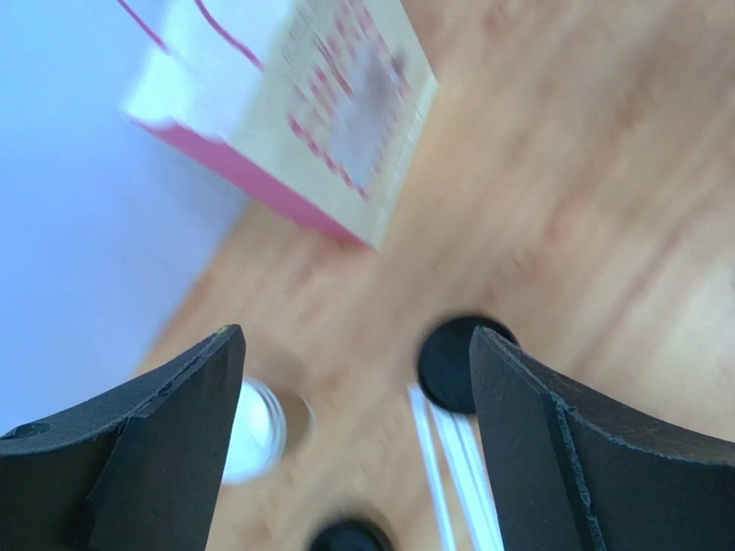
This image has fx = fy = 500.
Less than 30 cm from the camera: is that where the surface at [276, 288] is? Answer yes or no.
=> No
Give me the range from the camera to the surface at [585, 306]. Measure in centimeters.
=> Around 47.2 cm
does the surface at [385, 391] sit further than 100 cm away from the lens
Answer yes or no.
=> No
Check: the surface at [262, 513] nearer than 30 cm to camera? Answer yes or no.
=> No
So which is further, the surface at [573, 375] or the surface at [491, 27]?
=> The surface at [491, 27]
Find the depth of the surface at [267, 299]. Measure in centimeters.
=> Around 60.4 cm
